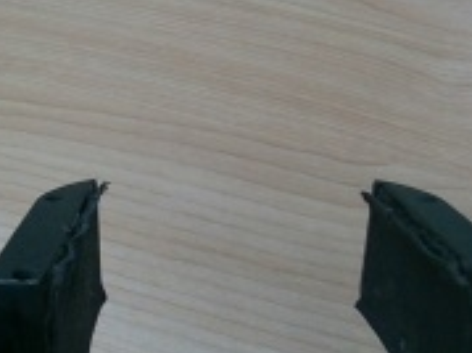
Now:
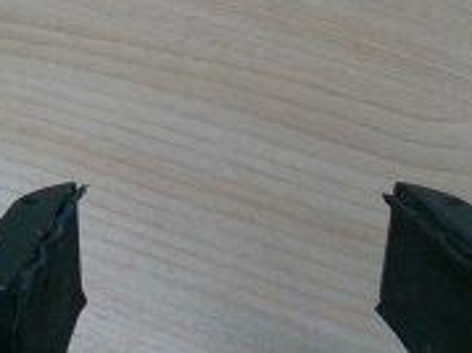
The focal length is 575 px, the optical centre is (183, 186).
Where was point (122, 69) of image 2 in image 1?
[88, 135]
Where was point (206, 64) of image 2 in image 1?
[163, 125]
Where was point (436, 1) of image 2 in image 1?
[366, 56]
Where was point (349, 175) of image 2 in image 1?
[291, 218]
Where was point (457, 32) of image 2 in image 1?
[385, 84]
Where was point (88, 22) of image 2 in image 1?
[56, 93]
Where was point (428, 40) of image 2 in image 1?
[360, 92]
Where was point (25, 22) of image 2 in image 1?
out of view
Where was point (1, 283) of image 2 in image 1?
on the gripper
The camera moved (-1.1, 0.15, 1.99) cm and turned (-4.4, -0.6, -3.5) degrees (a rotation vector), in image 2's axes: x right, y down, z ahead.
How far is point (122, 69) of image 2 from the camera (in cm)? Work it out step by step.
In image 1: (88, 135)
Lens distortion: small
Corrected for the turn = (88, 135) rotated by (4.4, 0.6, 3.5) degrees = (98, 85)
Disparity in x = 98 − 122 = -24 px
Pixels from centre = 98 − 183 = -85 px
Depth = (focal length × move right − pixels from centre × move ahead) / disparity = (575 × (-1.1) − (-85) × 1.99) / (-24) = (-632.5 − (-169.15)) / (-24) = -463.35 / (-24) = 19.3 cm
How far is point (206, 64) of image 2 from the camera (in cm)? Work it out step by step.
In image 1: (163, 125)
Lens distortion: small
Corrected for the turn = (163, 125) rotated by (4.4, 0.6, 3.5) degrees = (174, 79)
Disparity in x = 174 − 206 = -32 px
Pixels from centre = 174 − 183 = -9 px
Depth = (focal length × move right − pixels from centre × move ahead) / disparity = (575 × (-1.1) − (-9) × 1.99) / (-32) = (-632.5 − (-17.91)) / (-32) = -614.59 / (-32) = 19.2 cm
